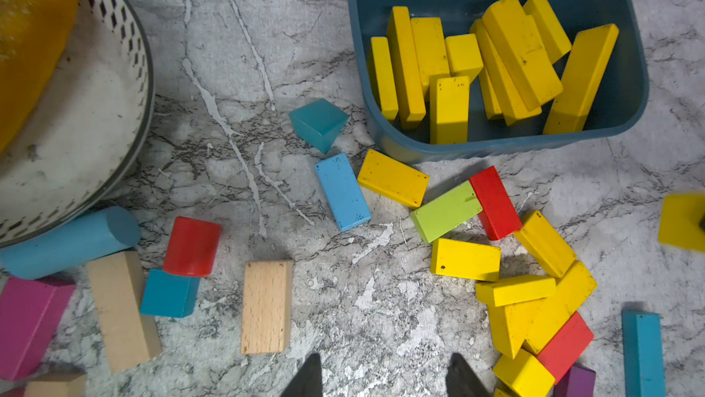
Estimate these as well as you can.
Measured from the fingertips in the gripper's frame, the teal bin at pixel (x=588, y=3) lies 19 cm to the right, 14 cm up and 23 cm forward.
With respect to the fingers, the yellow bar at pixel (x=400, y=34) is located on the right.
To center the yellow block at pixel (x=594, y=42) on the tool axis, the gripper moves 19 cm to the right and 11 cm up.
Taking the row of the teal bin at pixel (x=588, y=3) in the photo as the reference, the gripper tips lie below it.
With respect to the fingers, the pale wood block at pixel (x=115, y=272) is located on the left.
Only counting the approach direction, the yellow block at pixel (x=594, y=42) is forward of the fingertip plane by 20 cm.
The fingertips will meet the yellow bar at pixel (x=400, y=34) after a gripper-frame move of 2 cm to the right, 12 cm up and 19 cm forward.
